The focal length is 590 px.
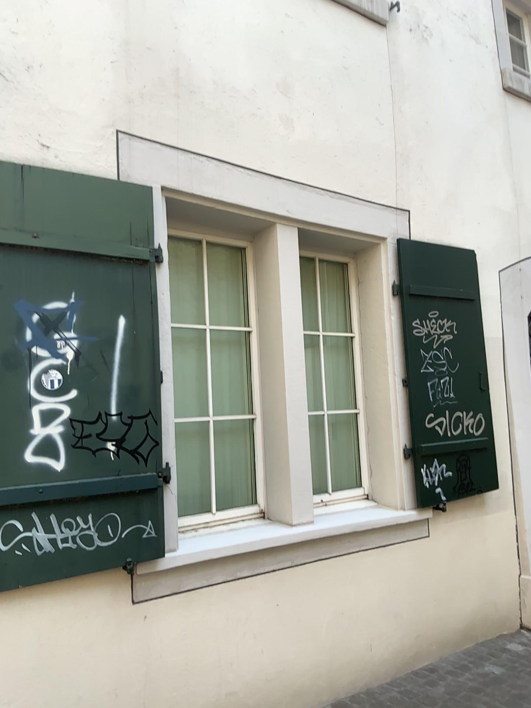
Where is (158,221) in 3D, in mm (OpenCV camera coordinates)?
(-511, -613, 2773)

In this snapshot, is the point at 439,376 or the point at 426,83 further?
the point at 426,83

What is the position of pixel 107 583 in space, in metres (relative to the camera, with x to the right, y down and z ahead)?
(-0.66, 0.96, 2.44)

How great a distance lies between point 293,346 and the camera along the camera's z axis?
3.24 meters

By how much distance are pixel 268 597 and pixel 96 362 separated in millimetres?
1458

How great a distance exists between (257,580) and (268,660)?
1.26ft

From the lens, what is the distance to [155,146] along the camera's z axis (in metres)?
2.81

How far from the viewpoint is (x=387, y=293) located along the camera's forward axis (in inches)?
146

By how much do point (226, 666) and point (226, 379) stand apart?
1.44 metres

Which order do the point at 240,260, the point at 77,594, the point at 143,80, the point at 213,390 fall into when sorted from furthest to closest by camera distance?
the point at 240,260 → the point at 213,390 → the point at 143,80 → the point at 77,594

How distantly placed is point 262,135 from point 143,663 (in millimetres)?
2643

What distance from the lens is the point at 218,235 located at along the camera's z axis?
10.8 feet

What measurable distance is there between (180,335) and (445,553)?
223 centimetres

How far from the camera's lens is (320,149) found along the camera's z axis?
3467 mm

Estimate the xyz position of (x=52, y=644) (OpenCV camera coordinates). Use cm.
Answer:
(-83, 113, 229)

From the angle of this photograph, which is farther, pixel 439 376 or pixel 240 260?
pixel 439 376

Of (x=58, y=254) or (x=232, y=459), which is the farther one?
(x=232, y=459)

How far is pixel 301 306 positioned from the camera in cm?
362

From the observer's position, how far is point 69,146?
2564 mm

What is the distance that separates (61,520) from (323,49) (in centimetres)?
300

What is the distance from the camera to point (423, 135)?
13.3 ft

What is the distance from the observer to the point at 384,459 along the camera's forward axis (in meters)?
3.72

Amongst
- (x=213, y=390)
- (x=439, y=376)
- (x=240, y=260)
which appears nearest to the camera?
(x=213, y=390)
